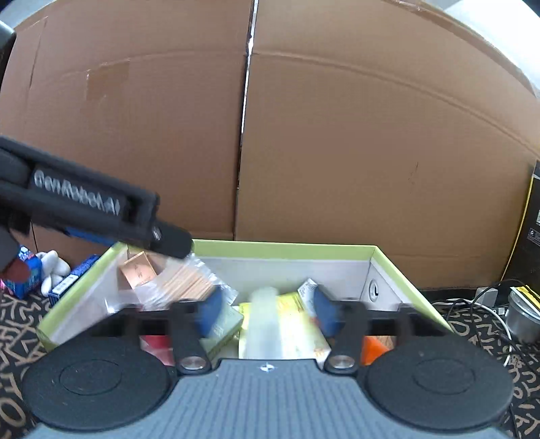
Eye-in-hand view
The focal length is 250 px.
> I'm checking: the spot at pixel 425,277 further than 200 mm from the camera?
yes
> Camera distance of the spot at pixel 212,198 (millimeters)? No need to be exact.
285 mm
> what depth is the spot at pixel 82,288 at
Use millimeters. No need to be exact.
156 mm
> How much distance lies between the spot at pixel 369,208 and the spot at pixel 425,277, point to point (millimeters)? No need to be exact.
158 mm
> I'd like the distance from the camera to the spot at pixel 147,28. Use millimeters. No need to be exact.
208 mm
